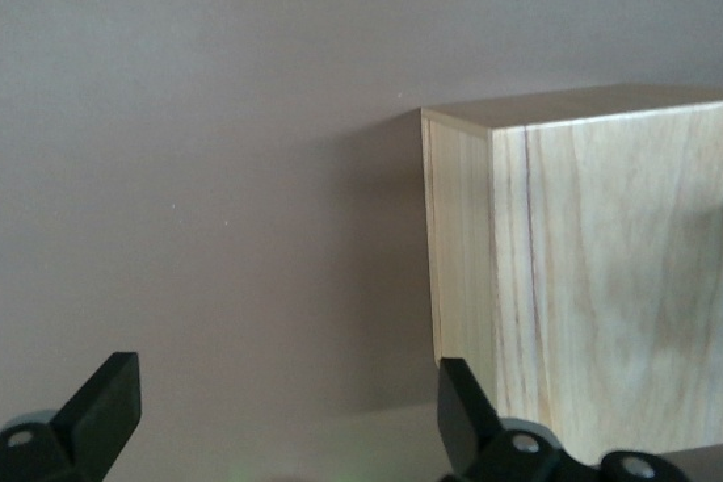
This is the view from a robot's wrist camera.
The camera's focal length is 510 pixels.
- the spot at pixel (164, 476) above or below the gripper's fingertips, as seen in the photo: below
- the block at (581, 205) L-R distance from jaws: 22.9 cm to the right
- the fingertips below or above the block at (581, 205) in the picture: below
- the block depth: 42.7 cm
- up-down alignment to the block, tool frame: 3.0 cm up
